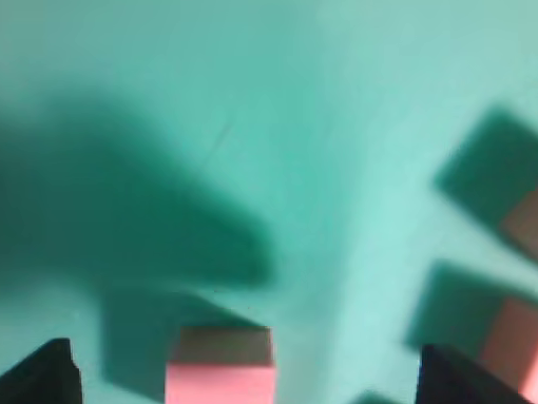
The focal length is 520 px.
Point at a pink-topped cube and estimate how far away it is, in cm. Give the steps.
Pixel: (221, 370)
Endpoints: (165, 394), (273, 397)
Size in the image = sqrt((273 - 165)^2 + (397 - 394)^2) = 108 px
True size ≈ 3.0 cm
Distance = focal length * true size / size in the image = 520 * 3.0 / 108 = 14.4 cm
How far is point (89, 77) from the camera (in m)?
0.16
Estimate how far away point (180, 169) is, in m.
0.17
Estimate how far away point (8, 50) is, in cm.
16.1
